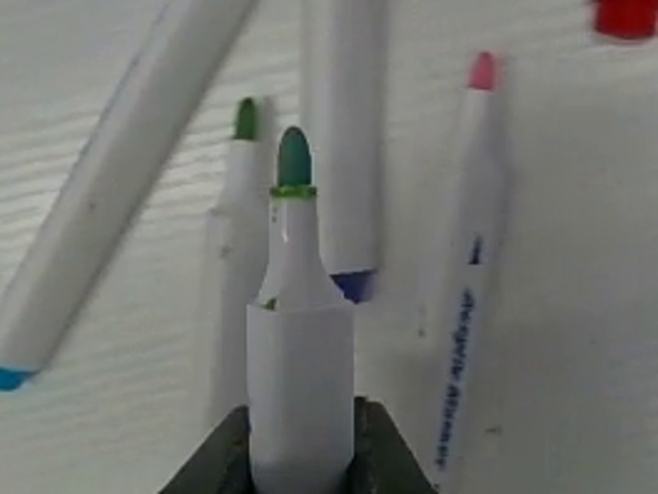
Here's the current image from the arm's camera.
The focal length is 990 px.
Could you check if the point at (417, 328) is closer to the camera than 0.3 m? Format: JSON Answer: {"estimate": true}
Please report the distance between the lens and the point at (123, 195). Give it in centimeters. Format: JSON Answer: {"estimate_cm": 18.6}
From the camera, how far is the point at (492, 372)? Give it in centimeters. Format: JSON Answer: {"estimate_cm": 17.5}
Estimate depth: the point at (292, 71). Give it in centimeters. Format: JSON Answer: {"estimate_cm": 17.6}
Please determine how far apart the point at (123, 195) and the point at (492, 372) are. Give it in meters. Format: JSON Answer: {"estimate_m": 0.076}
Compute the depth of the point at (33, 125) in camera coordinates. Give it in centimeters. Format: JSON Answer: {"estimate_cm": 19.2}
